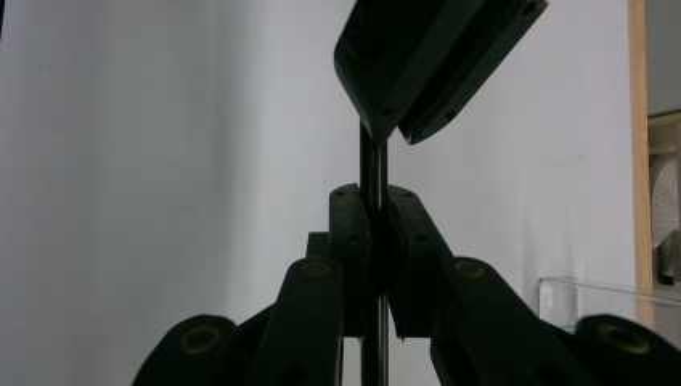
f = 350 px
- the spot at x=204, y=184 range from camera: 17 cm
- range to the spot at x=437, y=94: 8 cm
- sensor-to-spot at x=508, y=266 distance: 27 cm
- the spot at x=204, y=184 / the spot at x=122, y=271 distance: 5 cm
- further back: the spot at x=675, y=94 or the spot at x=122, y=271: the spot at x=675, y=94
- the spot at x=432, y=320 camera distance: 7 cm
